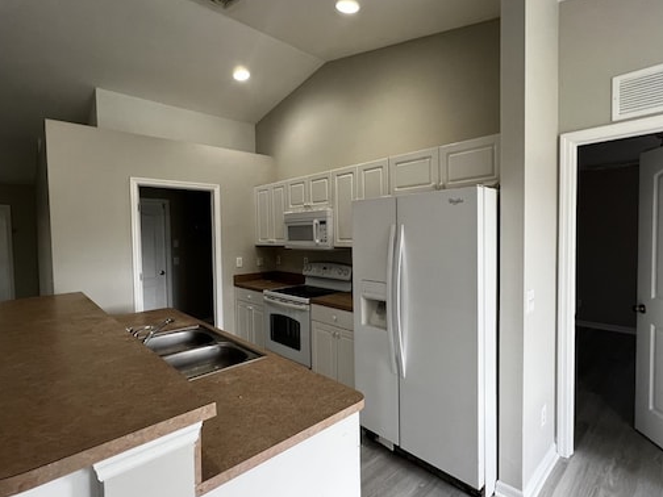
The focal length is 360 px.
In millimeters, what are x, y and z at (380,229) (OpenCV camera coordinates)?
(322, -124, 2366)

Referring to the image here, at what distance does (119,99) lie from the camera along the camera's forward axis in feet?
12.6

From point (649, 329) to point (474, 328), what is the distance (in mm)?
1533

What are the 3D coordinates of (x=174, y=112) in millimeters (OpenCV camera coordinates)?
(-1831, -1587, 4250)

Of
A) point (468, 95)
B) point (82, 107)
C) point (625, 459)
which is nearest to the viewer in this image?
point (625, 459)

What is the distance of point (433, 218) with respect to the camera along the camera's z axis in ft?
6.80

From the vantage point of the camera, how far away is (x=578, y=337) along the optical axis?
493 centimetres

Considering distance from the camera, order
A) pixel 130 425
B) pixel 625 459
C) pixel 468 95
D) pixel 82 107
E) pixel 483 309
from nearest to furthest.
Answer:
pixel 130 425 < pixel 483 309 < pixel 625 459 < pixel 468 95 < pixel 82 107

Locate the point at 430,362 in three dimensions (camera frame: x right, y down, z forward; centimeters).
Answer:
(59, 67, 214)

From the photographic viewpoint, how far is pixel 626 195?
492 cm

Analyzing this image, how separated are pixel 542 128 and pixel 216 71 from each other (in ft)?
10.3

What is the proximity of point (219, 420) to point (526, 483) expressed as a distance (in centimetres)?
184

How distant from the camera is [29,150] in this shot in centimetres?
481

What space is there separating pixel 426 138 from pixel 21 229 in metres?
6.56

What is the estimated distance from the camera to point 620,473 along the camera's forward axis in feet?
7.21

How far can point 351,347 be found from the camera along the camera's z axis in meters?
2.87

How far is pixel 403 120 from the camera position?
3327mm

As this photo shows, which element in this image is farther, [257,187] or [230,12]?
[257,187]

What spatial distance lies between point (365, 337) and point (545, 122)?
1.73 m

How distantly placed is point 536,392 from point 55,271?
3.71 meters

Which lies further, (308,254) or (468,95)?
(308,254)

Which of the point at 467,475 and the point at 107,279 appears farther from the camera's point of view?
the point at 107,279

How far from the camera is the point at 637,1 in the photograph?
1992 mm
